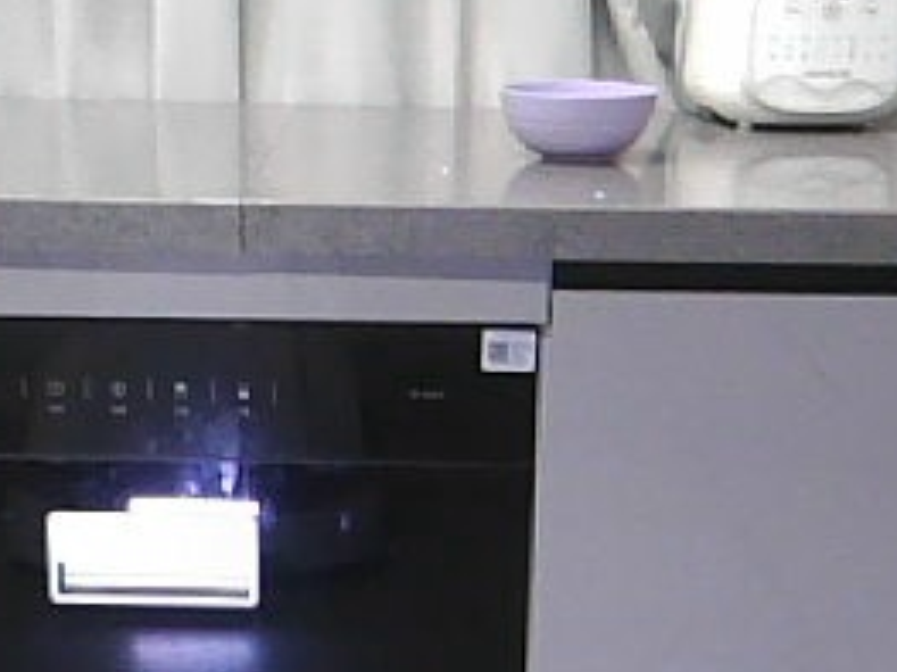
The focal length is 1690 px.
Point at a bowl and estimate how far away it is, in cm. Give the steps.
Pixel: (561, 117)
Opposite edges: (509, 119), (646, 119)
Span in pixels = 646 - 509 = 137 px
Real span: about 11.1 cm
Distance = focal length * real span / span in pixels = 1690 * 11.1 / 137 = 136.9 cm
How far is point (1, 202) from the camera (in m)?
1.212
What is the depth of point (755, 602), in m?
1.326
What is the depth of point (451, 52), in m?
1.809
